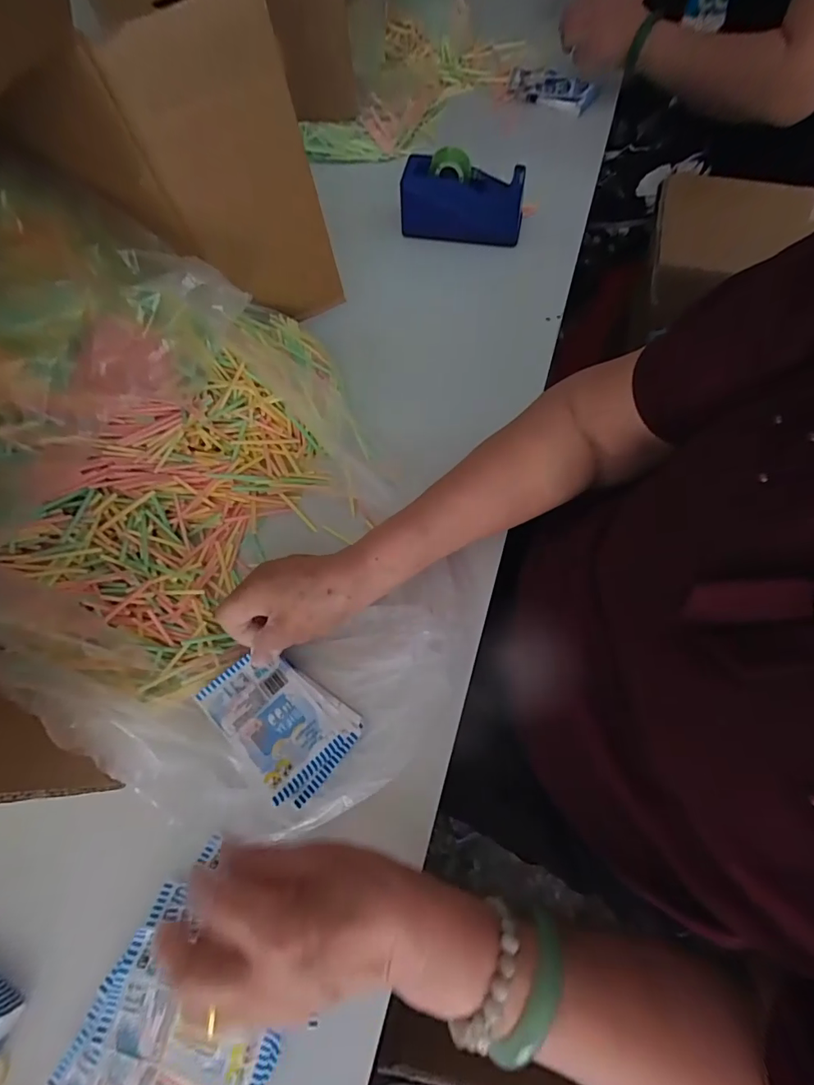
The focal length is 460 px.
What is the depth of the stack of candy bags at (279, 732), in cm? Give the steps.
Endpoints: (234, 662), (327, 781)
Real span ~ 11.7 cm
Apparent span = sqrt((327 - 234)**2 + (781 - 662)**2) = 151 px
Distance from the camera = focal length * real span / apparent span = 460 * 11.7 / 151 = 35.6 cm
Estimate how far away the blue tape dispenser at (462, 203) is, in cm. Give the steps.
Endpoints: (400, 195), (523, 195)
Real span ~ 15.1 cm
Apparent span = 523 - 400 = 123 px
Distance from the camera = focal length * real span / apparent span = 460 * 15.1 / 123 = 56.5 cm
